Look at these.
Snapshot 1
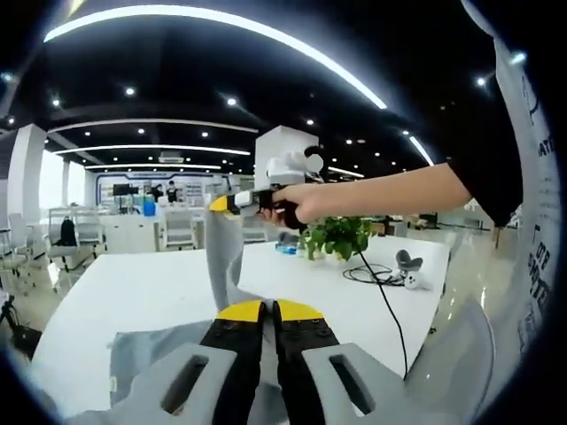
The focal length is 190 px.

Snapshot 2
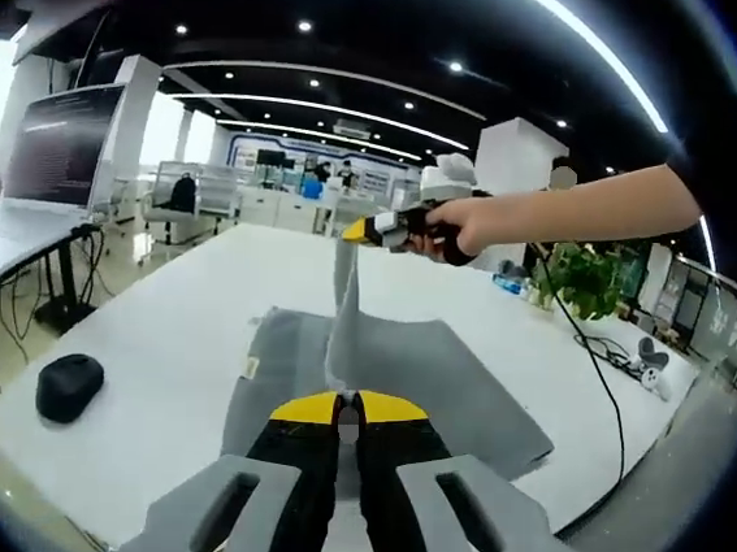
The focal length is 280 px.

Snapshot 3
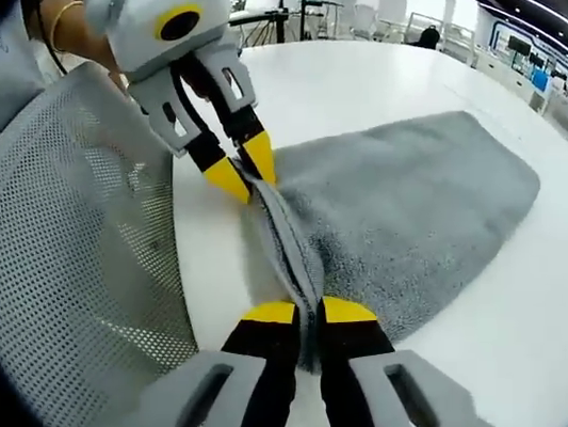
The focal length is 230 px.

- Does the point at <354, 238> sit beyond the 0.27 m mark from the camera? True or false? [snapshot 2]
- True
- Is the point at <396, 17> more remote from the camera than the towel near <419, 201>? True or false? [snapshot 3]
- True
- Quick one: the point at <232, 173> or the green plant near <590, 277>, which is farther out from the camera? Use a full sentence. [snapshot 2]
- Measured from the camera, the farther of the green plant near <590, 277> and the point at <232, 173> is the point at <232, 173>.
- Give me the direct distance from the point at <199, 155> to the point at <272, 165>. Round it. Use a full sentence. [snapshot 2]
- Going straight from the point at <199, 155> to the point at <272, 165> covers 1.8 m.
